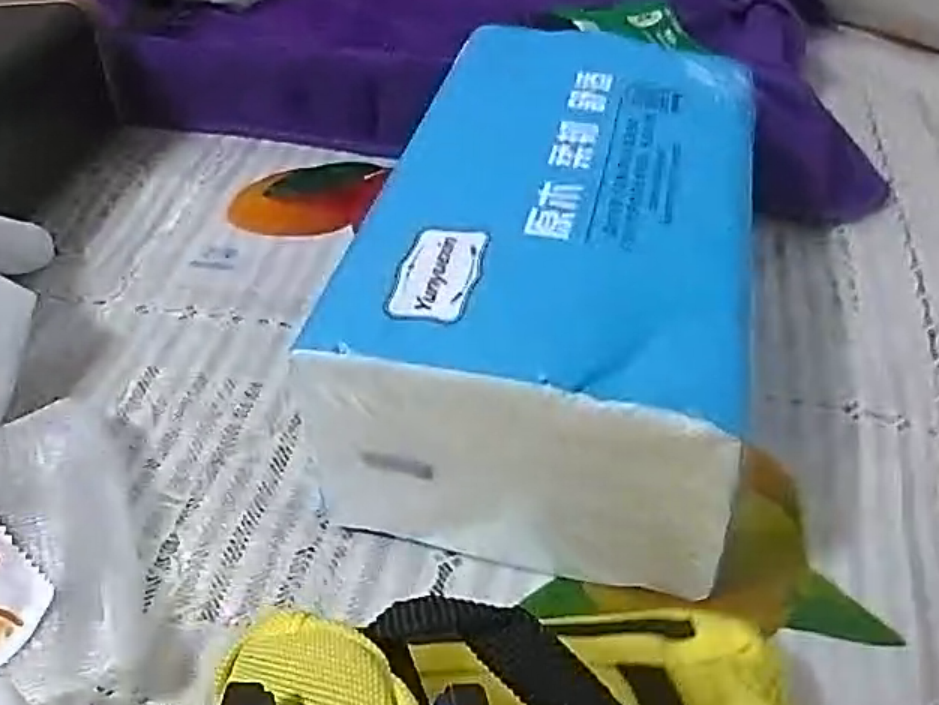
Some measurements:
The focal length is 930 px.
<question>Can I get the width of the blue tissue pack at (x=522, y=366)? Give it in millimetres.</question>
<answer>83 mm.</answer>
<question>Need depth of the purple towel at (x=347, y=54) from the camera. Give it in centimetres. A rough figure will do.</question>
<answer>30 cm.</answer>
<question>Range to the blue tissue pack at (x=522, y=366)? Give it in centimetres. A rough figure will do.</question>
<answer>16 cm.</answer>
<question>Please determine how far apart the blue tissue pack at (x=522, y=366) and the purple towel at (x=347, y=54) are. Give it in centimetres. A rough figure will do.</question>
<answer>19 cm.</answer>
